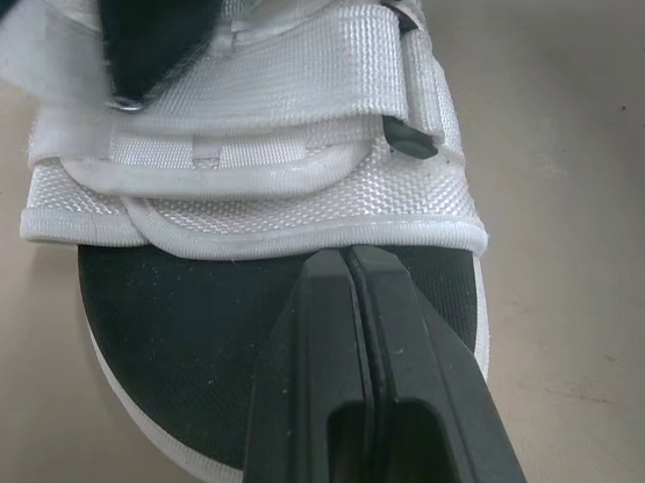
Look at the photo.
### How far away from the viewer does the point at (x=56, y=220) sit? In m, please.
0.106

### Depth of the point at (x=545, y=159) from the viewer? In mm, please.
132

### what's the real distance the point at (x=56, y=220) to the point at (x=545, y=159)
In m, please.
0.131

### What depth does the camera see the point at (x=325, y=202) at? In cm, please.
10.4

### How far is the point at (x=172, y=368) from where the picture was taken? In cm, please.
9.5

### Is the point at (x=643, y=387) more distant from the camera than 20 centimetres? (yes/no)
no

